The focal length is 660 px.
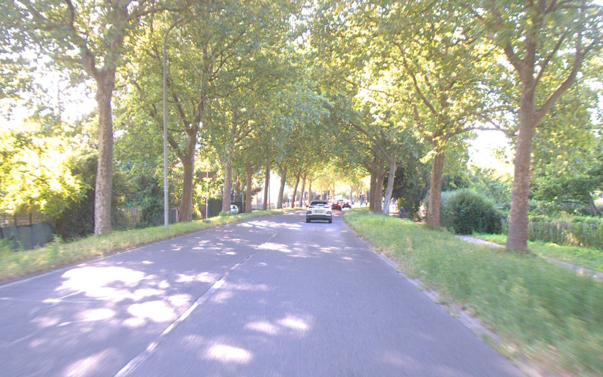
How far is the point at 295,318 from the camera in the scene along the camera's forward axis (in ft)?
27.7

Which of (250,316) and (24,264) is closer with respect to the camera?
(250,316)

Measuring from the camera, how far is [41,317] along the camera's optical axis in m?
8.38

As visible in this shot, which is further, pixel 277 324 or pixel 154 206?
pixel 154 206

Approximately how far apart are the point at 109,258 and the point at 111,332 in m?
9.43

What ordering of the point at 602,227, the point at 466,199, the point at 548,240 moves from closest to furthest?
the point at 602,227
the point at 548,240
the point at 466,199

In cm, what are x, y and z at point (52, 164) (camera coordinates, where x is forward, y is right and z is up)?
(3205, -1199, 110)

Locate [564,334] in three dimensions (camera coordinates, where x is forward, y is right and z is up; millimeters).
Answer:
(6289, 2523, -1333)

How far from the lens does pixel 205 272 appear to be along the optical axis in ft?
45.4

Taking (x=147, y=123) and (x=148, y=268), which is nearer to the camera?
(x=148, y=268)

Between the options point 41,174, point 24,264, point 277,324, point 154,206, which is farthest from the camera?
point 154,206

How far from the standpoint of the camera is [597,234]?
35221 millimetres

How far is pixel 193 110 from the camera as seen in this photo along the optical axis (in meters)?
43.1

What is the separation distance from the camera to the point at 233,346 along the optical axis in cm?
687

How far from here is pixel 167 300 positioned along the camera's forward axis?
990 cm

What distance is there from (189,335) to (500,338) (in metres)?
3.42

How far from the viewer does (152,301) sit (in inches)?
383

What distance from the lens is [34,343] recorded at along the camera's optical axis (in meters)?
6.96

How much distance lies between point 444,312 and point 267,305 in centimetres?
248

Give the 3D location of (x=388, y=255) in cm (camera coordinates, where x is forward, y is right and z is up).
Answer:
(1823, 241, -177)

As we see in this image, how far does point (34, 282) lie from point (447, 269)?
23.8ft

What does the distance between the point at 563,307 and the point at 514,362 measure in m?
1.44

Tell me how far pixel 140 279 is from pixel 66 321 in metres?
4.32
